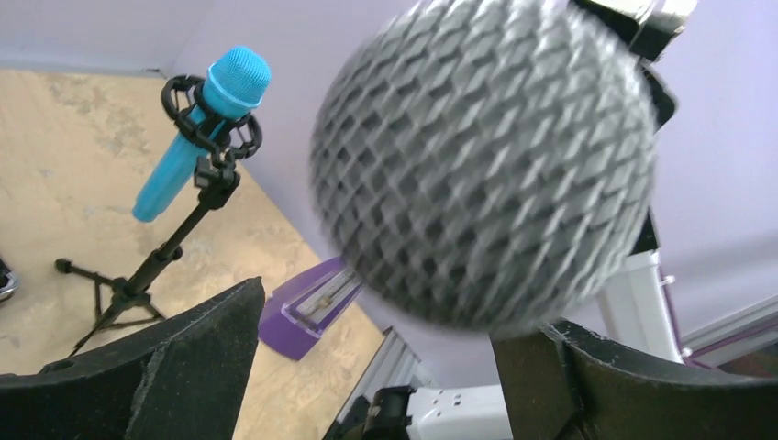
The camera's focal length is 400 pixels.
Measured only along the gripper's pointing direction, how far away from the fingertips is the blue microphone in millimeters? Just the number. 230
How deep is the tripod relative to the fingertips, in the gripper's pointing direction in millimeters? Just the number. 160
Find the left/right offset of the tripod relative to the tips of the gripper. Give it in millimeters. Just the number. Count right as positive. -136
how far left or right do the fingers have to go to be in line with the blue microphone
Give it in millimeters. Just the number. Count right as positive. -126
